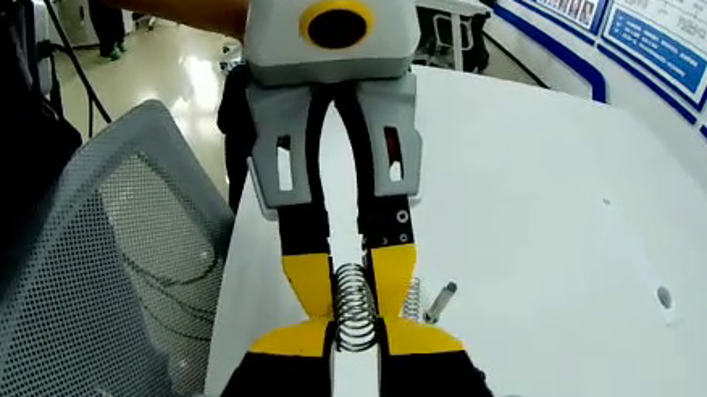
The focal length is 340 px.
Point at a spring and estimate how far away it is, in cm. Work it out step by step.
Pixel: (352, 309)
Opposite edges: (334, 308), (375, 308)
Apparent size = 375 - 334 = 41 px
Actual size ≈ 1.7 cm
Distance = focal length · actual size / apparent size = 340 · 1.7 / 41 = 14.1 cm
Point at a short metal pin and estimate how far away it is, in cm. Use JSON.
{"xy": [439, 299], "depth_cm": 27.7}
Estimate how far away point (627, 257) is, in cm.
38.7
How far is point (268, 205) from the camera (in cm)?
14.7
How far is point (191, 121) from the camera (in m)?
1.846
